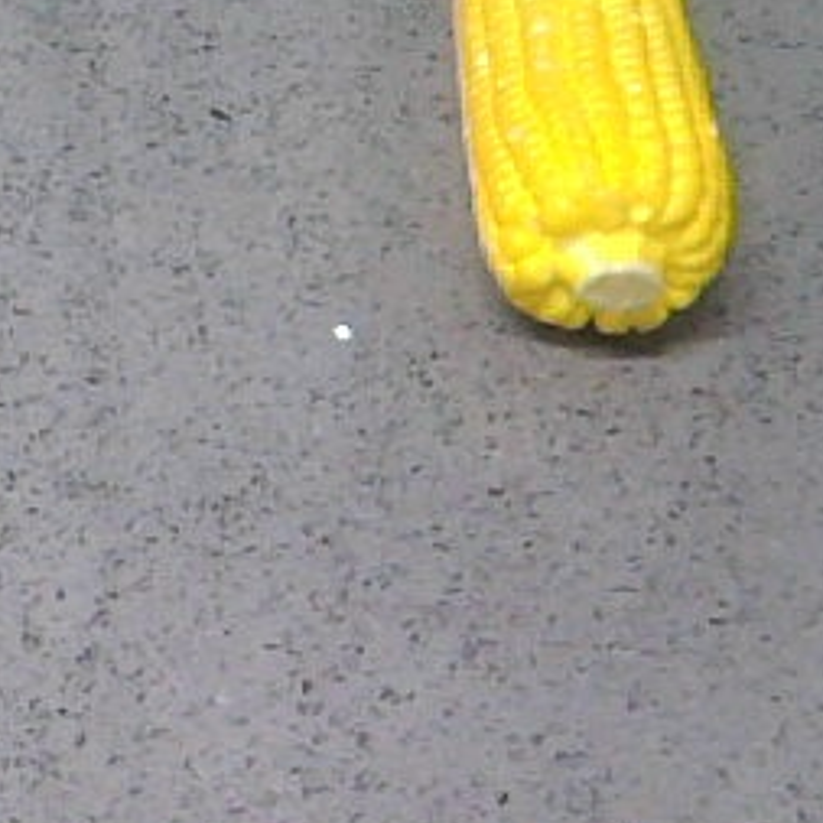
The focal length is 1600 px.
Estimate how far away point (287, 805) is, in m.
0.286
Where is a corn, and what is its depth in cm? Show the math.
Position in the image: (590, 115)
Edge pixels: (463, 93), (702, 63)
Apparent size = √((702 - 463)² + (93 - 63)²) = 241 px
Actual size ≈ 5.0 cm
Depth = focal length × actual size / apparent size = 1600 × 5.0 / 241 = 33.2 cm
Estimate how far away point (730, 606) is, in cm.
31.1
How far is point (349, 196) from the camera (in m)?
0.373
